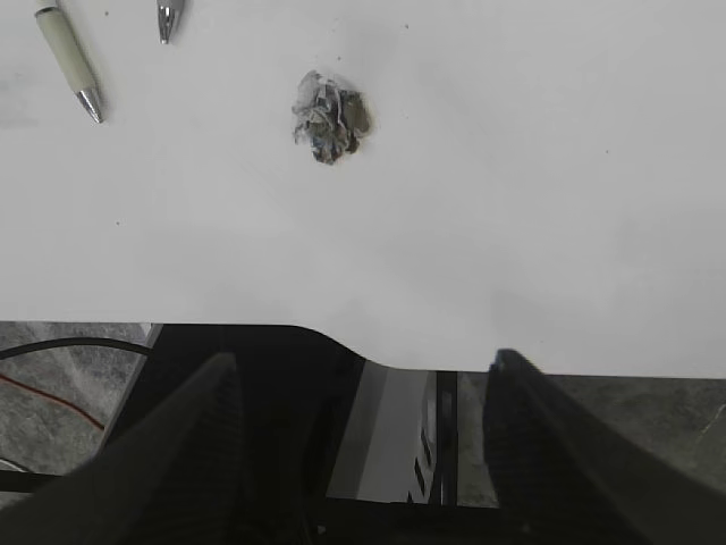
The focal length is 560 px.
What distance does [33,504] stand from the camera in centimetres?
6.7

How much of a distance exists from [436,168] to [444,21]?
6.5 centimetres

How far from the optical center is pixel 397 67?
0.844ft

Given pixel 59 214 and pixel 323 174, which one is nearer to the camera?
pixel 323 174

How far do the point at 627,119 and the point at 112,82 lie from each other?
0.25m

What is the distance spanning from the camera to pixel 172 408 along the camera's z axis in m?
0.09

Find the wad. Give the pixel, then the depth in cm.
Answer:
(330,117), 24.5 cm

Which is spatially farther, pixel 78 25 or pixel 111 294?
pixel 111 294

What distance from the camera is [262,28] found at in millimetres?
262

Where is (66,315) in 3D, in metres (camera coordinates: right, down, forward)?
(-0.172, 0.037, 0.324)

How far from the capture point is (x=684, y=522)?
61 millimetres

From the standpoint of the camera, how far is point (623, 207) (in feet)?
0.85

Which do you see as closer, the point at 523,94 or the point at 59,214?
the point at 523,94

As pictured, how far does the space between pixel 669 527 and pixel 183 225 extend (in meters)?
0.27

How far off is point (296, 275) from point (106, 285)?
111mm

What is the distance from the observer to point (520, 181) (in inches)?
10.37

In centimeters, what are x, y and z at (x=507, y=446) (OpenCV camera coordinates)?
(2.7, 3.7, 10.5)

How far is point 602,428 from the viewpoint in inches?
3.37
